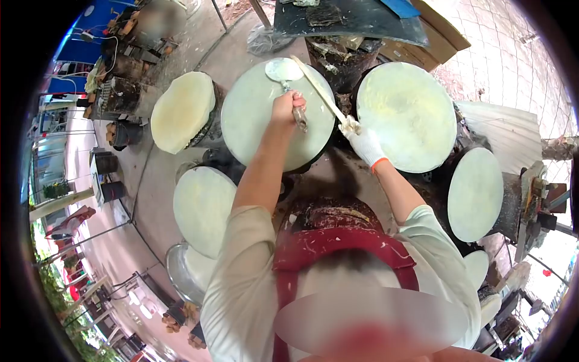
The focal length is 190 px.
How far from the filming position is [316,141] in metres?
0.54

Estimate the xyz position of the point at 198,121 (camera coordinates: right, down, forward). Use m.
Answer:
(-0.390, -0.267, 0.583)

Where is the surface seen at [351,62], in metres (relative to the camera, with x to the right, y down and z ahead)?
(0.211, -0.556, 0.629)

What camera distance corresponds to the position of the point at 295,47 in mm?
1169

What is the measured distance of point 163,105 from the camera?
0.59 metres

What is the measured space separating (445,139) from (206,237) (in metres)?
0.97

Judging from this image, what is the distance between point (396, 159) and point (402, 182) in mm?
177

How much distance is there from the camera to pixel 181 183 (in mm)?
627

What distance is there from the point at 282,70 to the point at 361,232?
0.52m

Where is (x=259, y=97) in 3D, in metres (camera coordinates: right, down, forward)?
(-0.138, -0.307, 0.532)

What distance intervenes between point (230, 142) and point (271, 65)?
0.29m

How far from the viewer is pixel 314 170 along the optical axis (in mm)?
1316

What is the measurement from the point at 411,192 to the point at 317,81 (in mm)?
414

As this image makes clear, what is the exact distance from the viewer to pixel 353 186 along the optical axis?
1313mm

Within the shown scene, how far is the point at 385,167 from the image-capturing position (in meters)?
0.41

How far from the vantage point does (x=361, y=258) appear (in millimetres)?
268

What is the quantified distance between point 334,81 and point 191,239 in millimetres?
1052

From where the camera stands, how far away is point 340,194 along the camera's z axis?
4.360 feet
